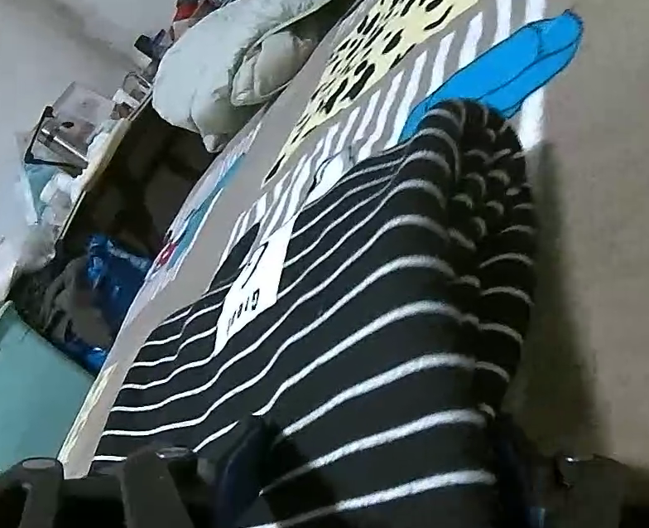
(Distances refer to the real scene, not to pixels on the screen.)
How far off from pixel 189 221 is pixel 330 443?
75.9cm

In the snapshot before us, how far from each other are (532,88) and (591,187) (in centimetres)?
7.7

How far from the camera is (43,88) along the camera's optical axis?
207.9 centimetres

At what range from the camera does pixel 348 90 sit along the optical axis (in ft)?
1.541

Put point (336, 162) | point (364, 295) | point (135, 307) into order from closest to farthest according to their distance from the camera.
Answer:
point (364, 295), point (336, 162), point (135, 307)

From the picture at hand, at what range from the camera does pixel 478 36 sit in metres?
0.311

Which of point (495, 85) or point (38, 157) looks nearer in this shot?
point (495, 85)

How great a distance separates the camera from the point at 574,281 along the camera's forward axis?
0.147 m

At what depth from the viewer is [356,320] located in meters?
0.124

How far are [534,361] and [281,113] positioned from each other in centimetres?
65.0

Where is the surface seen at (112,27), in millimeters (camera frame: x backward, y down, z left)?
(-2247, -942, 859)

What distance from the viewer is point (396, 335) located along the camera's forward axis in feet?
0.370

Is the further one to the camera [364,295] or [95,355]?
[95,355]

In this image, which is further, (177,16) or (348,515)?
(177,16)

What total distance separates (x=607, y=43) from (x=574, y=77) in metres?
0.018

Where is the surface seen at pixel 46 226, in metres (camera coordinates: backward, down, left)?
(-1.663, -0.112, 0.806)

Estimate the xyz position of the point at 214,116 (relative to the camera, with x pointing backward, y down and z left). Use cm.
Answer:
(-94.8, -23.2, 17.5)

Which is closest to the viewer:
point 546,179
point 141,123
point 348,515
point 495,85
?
point 348,515

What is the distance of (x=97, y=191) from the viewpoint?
1576 mm

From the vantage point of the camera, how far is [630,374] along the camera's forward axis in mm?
117

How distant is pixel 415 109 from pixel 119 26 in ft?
7.467

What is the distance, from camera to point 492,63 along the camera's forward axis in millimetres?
272

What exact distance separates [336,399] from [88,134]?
207.3 cm
